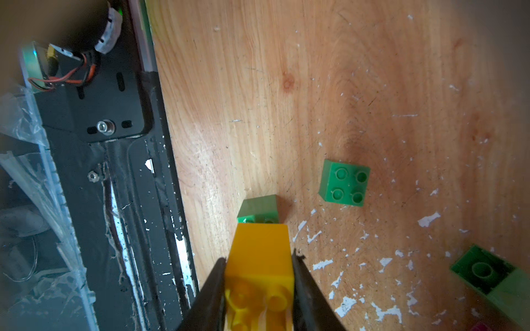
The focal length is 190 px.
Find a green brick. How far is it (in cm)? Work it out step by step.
Position in the image: (345, 178)
Endpoints: (340, 203), (347, 164)
Span in pixels = √((347 − 340)² + (203 − 164)²) = 40 px
True span ≈ 3.0 cm
Depth = focal length × true span / span in pixels = 190 × 3.0 / 40 = 14.2 cm
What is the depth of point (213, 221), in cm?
18.2
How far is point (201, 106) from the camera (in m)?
0.169
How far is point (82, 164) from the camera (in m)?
0.182
